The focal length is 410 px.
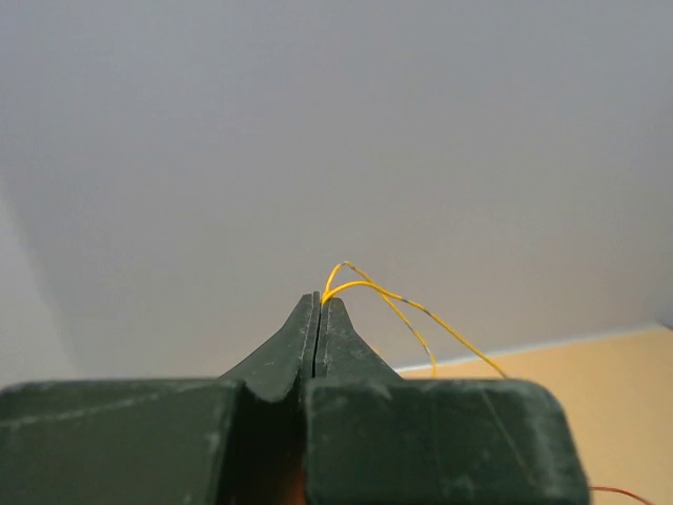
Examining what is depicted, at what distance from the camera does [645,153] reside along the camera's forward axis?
2.192 ft

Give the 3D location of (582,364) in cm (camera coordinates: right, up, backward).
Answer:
(45.7, -20.0, -76.9)

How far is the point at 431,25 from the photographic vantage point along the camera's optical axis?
0.523m

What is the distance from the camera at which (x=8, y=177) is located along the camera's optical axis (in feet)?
1.633

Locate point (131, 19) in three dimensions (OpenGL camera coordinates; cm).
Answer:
(-23.3, 26.9, -45.7)

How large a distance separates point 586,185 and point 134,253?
71.5 centimetres

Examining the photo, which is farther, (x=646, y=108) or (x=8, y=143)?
(x=646, y=108)

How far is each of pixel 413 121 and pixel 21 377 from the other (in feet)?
2.239

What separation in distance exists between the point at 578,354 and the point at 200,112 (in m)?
0.793

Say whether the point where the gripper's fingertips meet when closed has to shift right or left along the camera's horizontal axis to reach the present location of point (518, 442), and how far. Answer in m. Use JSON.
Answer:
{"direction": "right", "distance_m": 0.020}

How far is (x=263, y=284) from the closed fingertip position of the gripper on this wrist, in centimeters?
51.1

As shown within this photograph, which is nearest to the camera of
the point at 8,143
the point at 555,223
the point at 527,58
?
the point at 8,143

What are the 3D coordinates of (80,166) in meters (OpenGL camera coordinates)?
(-0.326, 0.115, -0.513)

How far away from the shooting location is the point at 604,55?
0.584 m

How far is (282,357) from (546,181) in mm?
679

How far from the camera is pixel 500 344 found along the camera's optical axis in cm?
79.6

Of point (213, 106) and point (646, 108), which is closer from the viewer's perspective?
point (213, 106)

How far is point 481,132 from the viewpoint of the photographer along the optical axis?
60.3 cm

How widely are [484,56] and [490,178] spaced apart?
175 mm

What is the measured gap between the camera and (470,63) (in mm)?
560

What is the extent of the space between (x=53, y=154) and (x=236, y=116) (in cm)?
22.6

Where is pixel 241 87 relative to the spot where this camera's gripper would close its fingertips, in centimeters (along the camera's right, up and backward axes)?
(-11.9, 23.2, -37.0)

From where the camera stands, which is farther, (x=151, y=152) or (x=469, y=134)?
(x=469, y=134)

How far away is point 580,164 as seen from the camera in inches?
25.80

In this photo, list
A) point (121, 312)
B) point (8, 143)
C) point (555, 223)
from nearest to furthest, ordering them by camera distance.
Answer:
1. point (8, 143)
2. point (121, 312)
3. point (555, 223)

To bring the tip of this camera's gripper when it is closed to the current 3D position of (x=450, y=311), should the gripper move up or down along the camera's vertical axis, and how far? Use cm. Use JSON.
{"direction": "down", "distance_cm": 8.0}

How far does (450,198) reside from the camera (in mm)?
638
